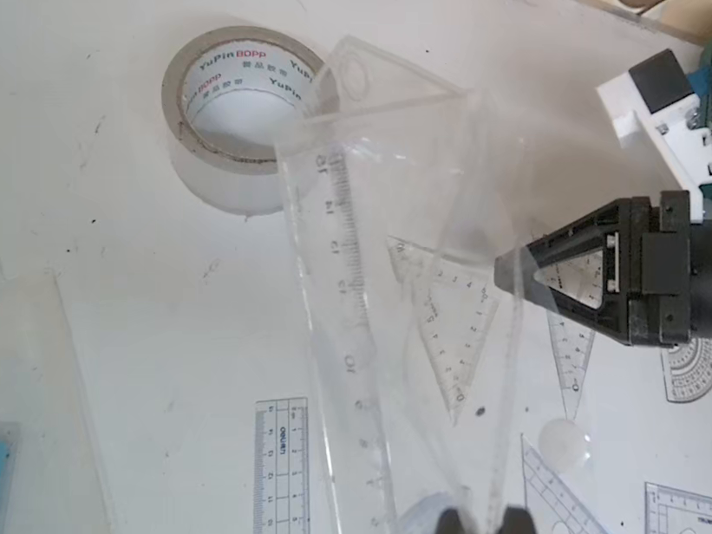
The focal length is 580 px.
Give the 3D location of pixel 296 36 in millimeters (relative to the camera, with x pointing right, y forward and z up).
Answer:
(-40, 428, 157)

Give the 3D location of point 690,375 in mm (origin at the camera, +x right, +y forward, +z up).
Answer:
(238, 380, -74)

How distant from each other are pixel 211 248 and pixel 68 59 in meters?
0.145

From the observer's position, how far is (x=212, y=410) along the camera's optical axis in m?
0.332

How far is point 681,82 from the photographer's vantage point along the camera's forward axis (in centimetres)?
24.9

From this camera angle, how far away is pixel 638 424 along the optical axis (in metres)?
0.362

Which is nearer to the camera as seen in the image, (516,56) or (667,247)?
(667,247)

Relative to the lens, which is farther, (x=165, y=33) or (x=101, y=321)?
(x=165, y=33)

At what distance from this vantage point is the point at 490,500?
0.226m

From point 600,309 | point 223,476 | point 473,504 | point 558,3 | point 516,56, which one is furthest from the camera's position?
point 558,3

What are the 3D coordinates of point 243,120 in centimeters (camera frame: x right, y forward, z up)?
(-6.8, 39.3, 9.0)

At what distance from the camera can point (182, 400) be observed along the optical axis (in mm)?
332

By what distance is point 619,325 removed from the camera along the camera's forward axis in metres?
0.258

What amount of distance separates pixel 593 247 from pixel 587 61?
27.2 cm

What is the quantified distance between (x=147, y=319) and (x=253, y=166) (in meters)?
0.093

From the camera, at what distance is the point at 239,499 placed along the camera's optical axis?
0.318 m

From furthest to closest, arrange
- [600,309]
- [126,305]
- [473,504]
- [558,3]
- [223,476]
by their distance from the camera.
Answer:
[558,3] → [126,305] → [223,476] → [600,309] → [473,504]

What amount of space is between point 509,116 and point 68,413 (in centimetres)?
32.7

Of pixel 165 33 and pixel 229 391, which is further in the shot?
pixel 165 33

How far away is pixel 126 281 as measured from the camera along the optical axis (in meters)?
0.349

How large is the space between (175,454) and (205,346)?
0.051 m

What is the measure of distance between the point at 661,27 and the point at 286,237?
437 mm

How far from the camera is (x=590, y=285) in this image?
305 millimetres
